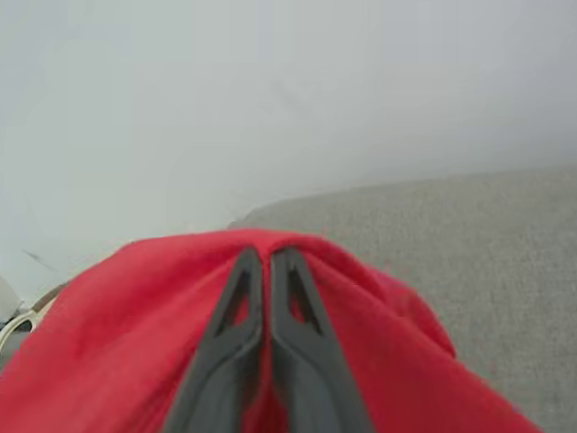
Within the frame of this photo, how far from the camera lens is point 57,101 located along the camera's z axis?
0.48 metres

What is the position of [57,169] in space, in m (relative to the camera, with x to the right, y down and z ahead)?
(-0.258, -0.053, 0.524)

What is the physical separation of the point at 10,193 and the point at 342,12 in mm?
427

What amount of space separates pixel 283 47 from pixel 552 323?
0.32 metres

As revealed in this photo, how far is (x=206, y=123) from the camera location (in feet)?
1.54

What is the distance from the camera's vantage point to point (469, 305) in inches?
7.77

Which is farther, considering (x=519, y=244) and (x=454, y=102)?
(x=454, y=102)

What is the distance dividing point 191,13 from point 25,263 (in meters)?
0.41

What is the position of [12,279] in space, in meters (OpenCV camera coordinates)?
(-0.385, 0.087, 0.639)

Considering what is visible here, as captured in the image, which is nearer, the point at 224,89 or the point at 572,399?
the point at 572,399

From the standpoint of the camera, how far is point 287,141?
46.8 cm

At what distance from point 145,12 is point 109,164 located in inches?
6.52

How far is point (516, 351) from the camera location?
0.577ft

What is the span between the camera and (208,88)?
17.75 inches

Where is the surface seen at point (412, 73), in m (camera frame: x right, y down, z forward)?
(0.103, -0.119, 0.418)

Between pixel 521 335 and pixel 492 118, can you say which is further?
pixel 492 118

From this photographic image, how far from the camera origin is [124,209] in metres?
0.54

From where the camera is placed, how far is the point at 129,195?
1.734 feet

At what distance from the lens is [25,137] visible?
1.665 feet

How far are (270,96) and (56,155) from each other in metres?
0.25

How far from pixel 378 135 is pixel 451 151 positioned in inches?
2.62

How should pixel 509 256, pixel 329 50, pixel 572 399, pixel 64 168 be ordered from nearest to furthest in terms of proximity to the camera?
pixel 572 399
pixel 509 256
pixel 329 50
pixel 64 168

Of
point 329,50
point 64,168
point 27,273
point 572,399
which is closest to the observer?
point 572,399
